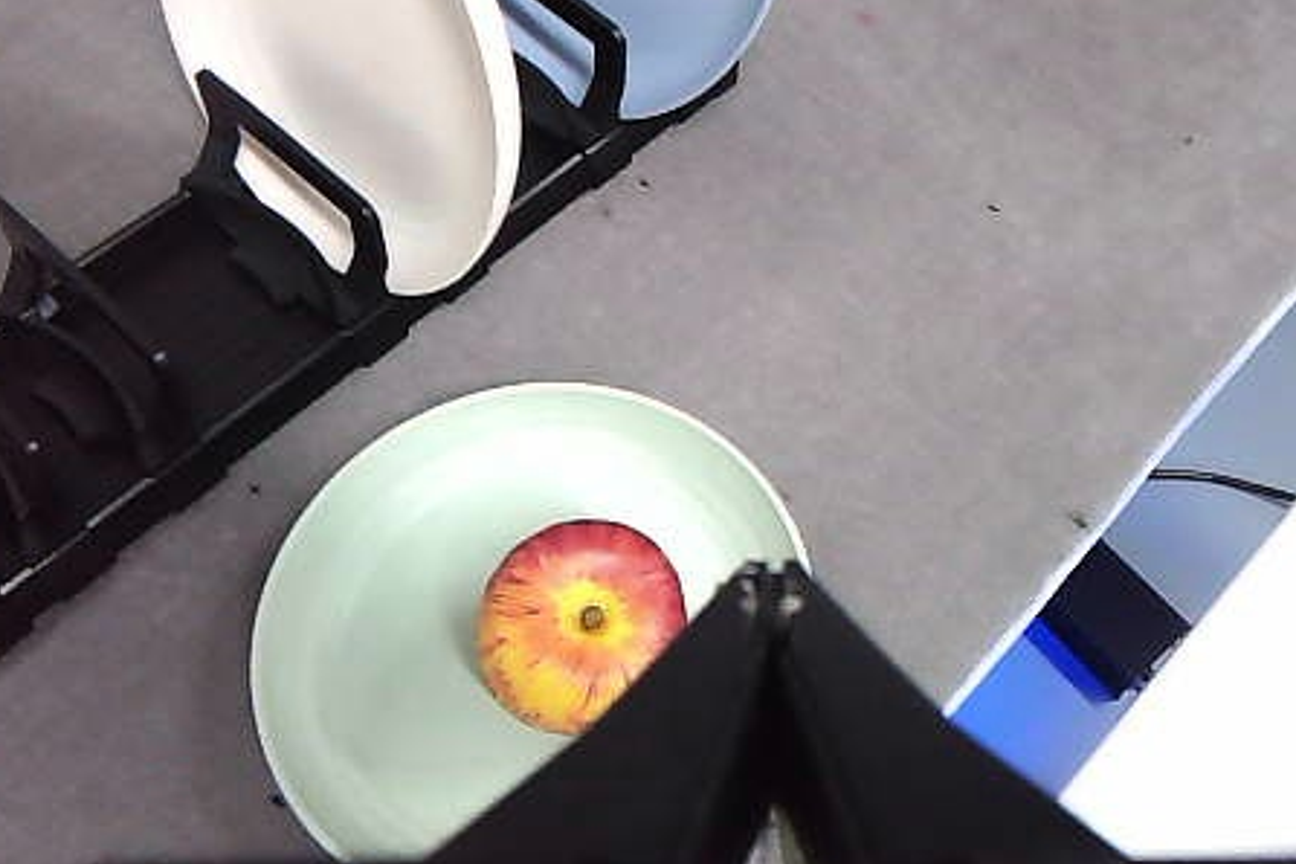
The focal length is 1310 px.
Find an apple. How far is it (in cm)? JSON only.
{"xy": [584, 601], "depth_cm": 44.4}
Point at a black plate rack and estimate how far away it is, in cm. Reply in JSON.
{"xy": [73, 462], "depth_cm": 50.9}
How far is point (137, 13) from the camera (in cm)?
64.6
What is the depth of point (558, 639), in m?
0.44
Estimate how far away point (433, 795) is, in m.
0.46
